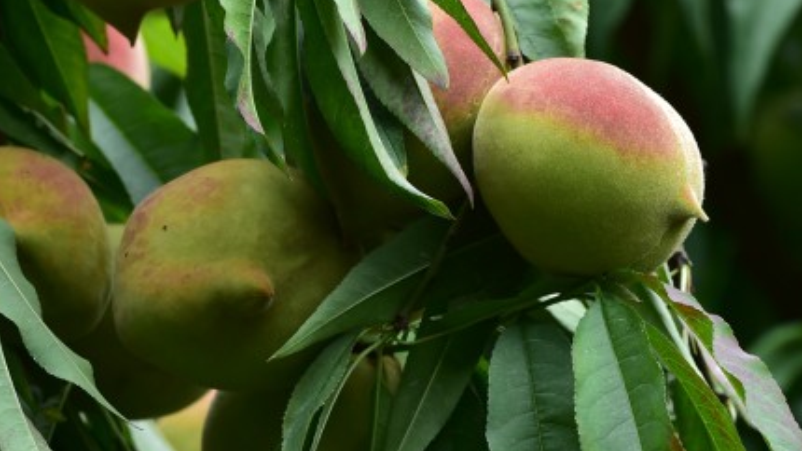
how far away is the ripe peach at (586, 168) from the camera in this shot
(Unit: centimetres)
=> 85 centimetres
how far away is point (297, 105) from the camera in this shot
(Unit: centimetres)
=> 87 centimetres
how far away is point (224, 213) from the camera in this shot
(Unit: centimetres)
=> 89 centimetres
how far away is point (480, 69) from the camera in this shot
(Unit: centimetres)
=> 89 centimetres
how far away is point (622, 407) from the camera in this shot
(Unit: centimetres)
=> 85 centimetres
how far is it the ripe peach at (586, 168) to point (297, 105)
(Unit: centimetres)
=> 8 centimetres
